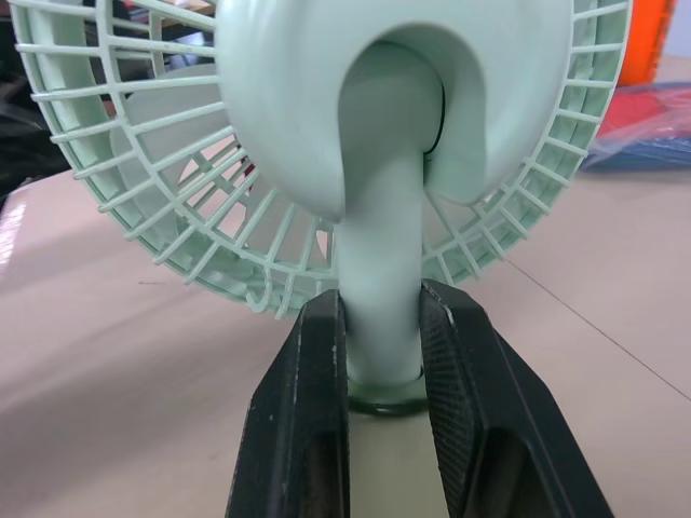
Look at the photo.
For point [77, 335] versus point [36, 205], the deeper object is point [36, 205].
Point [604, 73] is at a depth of 3.9 in.
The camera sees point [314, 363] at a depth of 2.7 in.
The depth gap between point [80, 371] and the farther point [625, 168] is 1.8 in.
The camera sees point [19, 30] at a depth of 3.1 in.
